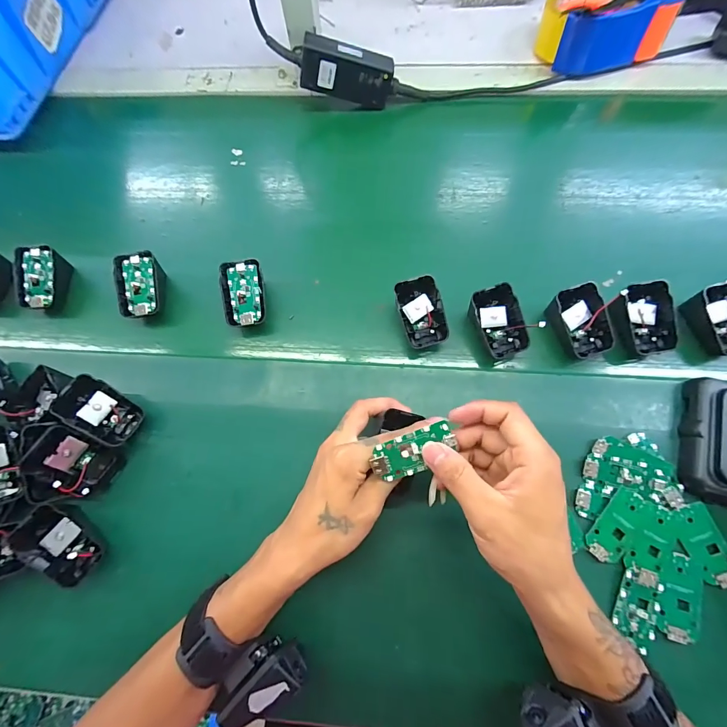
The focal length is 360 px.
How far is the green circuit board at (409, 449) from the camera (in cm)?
26.9
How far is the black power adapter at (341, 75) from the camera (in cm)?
46.6
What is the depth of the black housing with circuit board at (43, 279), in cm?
41.1
